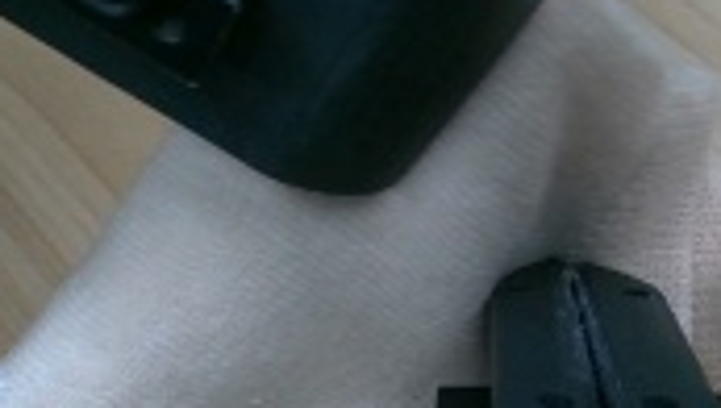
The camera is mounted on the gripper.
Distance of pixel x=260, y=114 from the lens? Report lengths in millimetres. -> Roughly 68 mm from the viewpoint.
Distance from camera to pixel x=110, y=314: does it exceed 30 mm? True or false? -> true
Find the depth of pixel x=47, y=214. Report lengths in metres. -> 0.147 m, roughly.
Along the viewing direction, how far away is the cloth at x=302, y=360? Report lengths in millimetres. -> About 89 mm.
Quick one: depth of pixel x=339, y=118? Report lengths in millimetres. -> It's roughly 68 mm from the lens.
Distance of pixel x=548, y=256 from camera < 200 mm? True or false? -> true
